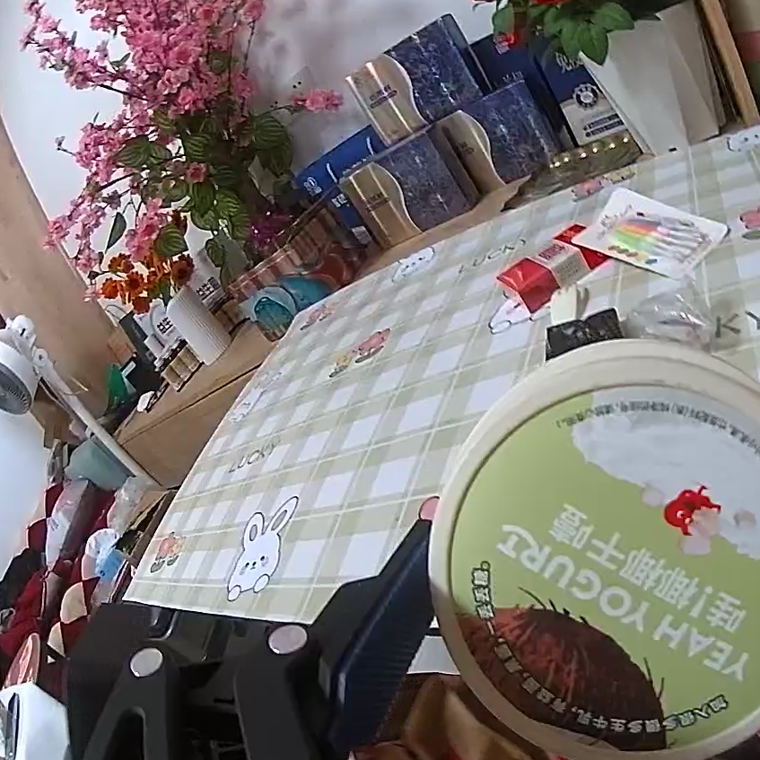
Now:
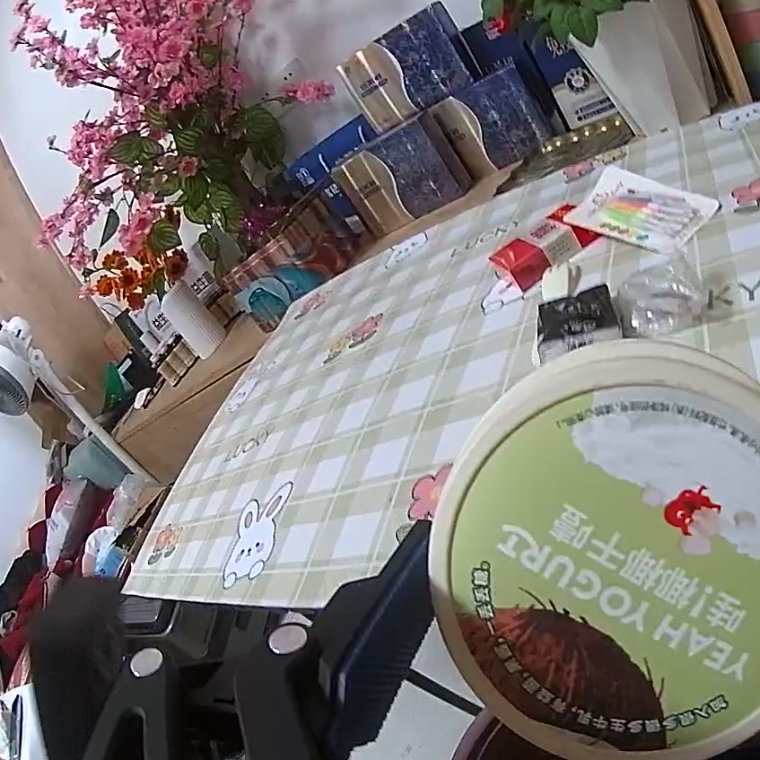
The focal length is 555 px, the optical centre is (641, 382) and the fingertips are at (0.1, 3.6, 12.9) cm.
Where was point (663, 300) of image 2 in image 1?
[672, 328]
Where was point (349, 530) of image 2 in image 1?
[356, 548]
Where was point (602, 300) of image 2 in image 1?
[610, 325]
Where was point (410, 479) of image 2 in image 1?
[417, 499]
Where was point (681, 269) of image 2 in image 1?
[690, 297]
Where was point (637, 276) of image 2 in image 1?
[646, 304]
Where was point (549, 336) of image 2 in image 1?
[556, 355]
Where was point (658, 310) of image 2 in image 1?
[666, 336]
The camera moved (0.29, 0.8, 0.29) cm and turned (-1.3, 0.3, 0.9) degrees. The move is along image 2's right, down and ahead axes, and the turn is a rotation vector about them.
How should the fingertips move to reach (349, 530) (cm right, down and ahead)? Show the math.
Match in image 1: (356, 548)
Lens distortion: too large to triangulate
Estimated depth ≈ 30.2 cm
Right of the camera ≈ -18.2 cm
Down from the camera ≈ 9.2 cm
From the fingertips = (right, down, depth) − fingertips = (-18.2, 9.2, 30.2) − (0.1, 3.6, 12.9) = (-18.3, 5.6, 17.3) cm
Between the fingers? no
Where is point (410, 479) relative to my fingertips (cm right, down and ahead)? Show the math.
Match in image 1: (417, 499)
Lens distortion: too large to triangulate
Estimated depth ≈ 31.4 cm
Right of the camera ≈ -14.1 cm
Down from the camera ≈ 5.9 cm
From the fingertips = (right, down, depth) − fingertips = (-14.1, 5.9, 31.4) − (0.1, 3.6, 12.9) = (-14.2, 2.3, 18.5) cm
Between the fingers? no
